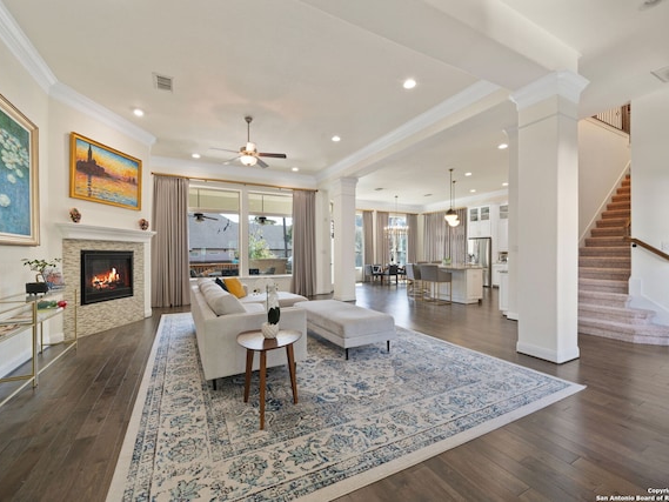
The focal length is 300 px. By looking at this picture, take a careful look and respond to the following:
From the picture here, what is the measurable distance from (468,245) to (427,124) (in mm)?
7380

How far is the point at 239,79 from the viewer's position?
347cm

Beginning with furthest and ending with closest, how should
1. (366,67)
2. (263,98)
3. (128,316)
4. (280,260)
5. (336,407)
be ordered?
(280,260) > (128,316) > (263,98) > (366,67) > (336,407)

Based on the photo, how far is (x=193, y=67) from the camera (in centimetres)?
322

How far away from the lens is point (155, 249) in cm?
613

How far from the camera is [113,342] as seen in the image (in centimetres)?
370

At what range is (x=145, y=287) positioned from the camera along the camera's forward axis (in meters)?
5.08

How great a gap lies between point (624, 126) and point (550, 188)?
528 centimetres

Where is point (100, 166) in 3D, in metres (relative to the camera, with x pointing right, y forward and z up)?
(-3.44, 4.21, 1.24)

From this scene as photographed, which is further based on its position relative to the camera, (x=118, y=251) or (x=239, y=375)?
(x=118, y=251)

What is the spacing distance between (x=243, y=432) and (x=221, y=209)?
601 centimetres

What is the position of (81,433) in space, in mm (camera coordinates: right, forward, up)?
(-1649, 1864, -1187)

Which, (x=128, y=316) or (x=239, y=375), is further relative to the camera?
(x=128, y=316)

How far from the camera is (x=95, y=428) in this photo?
1920 millimetres

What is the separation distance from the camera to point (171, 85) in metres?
3.54

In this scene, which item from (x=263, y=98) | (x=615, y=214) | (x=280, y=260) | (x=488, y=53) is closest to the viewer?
(x=488, y=53)

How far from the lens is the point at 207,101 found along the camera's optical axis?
3.95 meters

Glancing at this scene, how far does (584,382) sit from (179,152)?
6.99m

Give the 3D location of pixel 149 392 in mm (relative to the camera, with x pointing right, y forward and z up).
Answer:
(-1564, 2445, -1191)

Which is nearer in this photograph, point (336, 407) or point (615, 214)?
point (336, 407)

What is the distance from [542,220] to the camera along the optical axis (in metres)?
3.27

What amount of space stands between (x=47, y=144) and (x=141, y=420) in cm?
361

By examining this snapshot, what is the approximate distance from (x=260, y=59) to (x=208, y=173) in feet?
13.7
